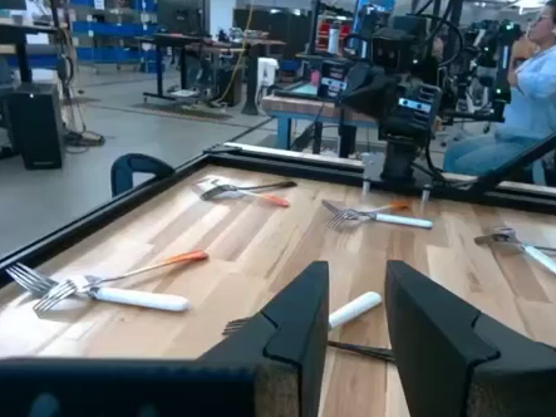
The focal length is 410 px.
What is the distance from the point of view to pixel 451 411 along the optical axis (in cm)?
6.2

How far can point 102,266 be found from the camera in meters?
0.456

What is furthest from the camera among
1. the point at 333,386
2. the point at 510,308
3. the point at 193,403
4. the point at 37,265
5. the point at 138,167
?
the point at 138,167

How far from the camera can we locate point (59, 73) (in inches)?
163.06

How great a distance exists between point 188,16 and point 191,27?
0.112 meters

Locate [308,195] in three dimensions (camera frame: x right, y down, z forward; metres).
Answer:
(0.053, -0.022, 0.691)

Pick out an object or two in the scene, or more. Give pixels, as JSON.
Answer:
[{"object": "seated person", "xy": [544, 73]}]

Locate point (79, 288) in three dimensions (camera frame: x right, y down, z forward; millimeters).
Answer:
(-189, 77, 414)

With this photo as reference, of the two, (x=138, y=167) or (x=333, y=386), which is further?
(x=138, y=167)

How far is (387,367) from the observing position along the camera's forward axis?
12.82 inches

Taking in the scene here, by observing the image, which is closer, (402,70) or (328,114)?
(402,70)

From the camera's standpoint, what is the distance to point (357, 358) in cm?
33.5

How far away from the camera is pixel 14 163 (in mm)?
3397

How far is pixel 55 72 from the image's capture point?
4290 mm

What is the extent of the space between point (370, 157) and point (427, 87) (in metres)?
0.284

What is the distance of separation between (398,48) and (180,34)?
503.8 cm

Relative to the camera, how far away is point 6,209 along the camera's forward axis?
103.72 inches

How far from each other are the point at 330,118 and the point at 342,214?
122.6 cm
